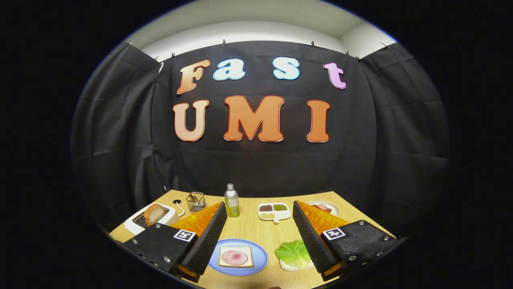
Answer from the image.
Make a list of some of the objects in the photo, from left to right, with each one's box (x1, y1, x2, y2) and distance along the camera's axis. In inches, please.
- orange letter: [173, 100, 209, 142], 31.2 in
- orange letter: [177, 59, 210, 94], 29.2 in
- black wire basket: [186, 192, 206, 214], 20.5 in
- blue letter: [213, 59, 245, 81], 28.5 in
- orange letter: [224, 96, 284, 141], 29.7 in
- green bottle: [224, 183, 240, 217], 20.4 in
- white divided plate: [257, 203, 291, 224], 21.8 in
- blue letter: [273, 57, 300, 80], 27.7 in
- orange letter: [307, 100, 330, 142], 30.2 in

